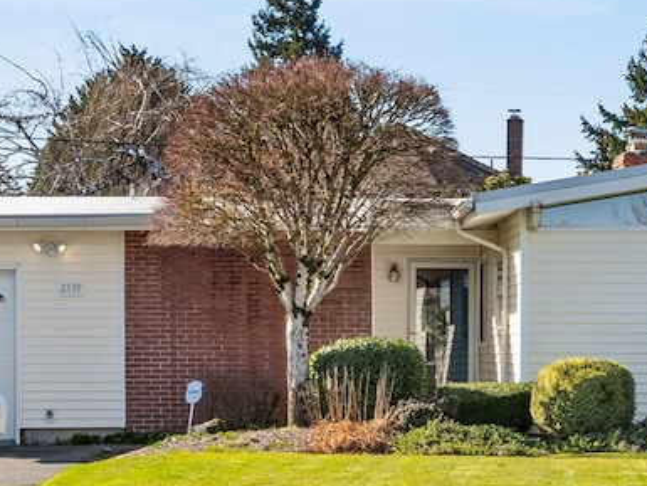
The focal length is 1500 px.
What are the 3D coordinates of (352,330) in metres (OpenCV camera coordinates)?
(0.37, 1.10, 18.95)

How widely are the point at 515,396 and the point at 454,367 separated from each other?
4.98m

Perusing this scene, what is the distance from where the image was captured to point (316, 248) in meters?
16.8

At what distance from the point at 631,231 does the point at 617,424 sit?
9.03ft

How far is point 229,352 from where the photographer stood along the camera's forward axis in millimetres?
18794

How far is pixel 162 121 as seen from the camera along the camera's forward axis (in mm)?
37004

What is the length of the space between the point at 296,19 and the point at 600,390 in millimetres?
40261

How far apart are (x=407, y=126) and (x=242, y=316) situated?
4070 mm

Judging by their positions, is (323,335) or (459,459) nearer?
(459,459)

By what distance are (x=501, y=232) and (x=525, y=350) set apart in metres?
2.43

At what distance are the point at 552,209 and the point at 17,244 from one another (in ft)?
21.4

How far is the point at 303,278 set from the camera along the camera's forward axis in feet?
56.1

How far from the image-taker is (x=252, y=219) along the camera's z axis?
16.6 metres

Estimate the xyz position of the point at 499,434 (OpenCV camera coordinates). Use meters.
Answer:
(1.77, 1.92, 14.99)

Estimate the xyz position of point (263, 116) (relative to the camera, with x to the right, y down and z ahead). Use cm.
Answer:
(-63, -133, 1576)

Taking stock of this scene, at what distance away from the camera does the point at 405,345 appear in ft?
53.4

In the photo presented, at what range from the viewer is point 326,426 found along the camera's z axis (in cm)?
1501

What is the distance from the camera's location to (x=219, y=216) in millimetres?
16615

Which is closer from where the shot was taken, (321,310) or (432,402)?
(432,402)

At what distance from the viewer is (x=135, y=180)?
36548 mm
